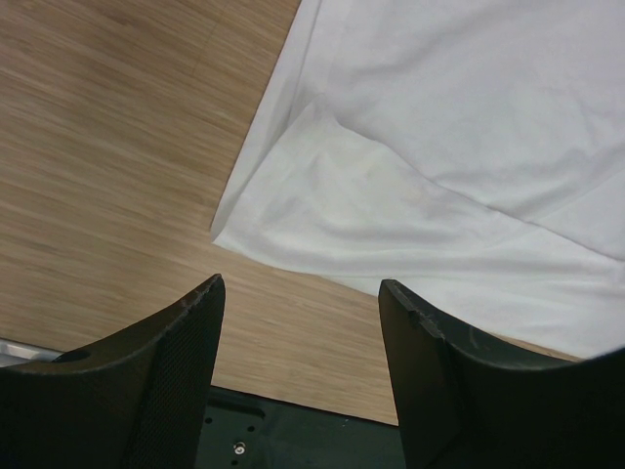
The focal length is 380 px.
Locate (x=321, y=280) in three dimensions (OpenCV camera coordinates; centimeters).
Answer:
(0.7, 3.8, 33.0)

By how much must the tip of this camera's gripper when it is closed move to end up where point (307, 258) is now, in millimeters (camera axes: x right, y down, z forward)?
(-2, -1, 150)

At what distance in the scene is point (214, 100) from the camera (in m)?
0.268

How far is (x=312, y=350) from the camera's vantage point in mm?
350

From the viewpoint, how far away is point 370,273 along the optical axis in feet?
1.069

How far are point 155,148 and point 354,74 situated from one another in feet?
0.505

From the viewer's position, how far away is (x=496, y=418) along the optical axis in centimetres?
6.0

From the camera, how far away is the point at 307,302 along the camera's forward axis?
13.12 inches

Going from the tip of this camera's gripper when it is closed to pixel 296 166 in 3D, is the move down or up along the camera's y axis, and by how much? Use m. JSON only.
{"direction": "up", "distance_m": 0.071}

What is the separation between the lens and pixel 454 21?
0.946ft

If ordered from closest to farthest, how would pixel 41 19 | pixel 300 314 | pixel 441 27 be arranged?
1. pixel 41 19
2. pixel 441 27
3. pixel 300 314

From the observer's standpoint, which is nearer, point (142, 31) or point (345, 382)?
point (142, 31)

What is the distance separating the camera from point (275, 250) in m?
0.291

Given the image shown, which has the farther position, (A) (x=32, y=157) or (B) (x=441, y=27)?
(B) (x=441, y=27)

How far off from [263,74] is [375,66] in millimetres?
84

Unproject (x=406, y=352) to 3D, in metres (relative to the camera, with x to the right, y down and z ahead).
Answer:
(0.027, 0.033, 0.110)

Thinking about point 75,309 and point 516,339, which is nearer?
point 75,309

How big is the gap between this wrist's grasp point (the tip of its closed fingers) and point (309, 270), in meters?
0.152

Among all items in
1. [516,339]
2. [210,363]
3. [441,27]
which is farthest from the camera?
[516,339]

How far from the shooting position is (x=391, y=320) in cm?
13.0

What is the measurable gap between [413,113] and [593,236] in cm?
23.7

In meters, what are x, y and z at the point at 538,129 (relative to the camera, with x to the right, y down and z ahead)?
(0.196, -0.094, 0.331)

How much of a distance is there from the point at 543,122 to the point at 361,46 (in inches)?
6.99

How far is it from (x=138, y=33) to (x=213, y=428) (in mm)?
319

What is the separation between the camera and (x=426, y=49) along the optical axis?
29.0 centimetres

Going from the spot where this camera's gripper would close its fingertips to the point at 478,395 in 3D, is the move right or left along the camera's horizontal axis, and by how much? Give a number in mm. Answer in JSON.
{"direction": "right", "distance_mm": 32}

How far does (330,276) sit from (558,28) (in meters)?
0.273
